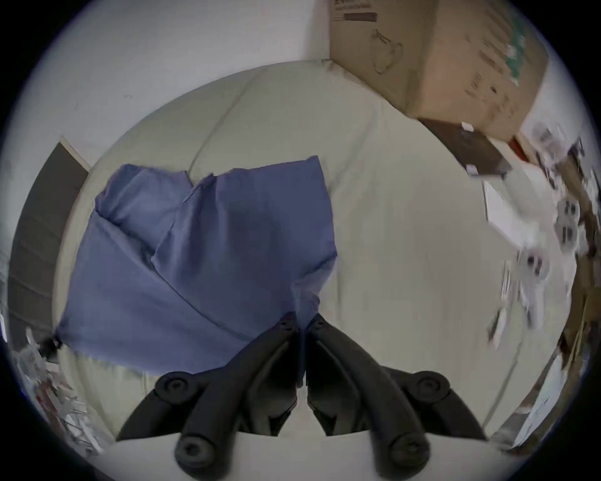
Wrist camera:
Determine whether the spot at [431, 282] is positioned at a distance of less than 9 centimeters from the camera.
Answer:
no
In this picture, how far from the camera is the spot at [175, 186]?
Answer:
20.4 centimeters
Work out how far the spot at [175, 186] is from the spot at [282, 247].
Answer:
18.5 centimeters
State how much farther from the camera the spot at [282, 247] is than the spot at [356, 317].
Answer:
2.9 centimeters
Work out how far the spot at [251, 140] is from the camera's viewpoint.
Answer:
23.3 centimeters
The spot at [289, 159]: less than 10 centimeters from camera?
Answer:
no
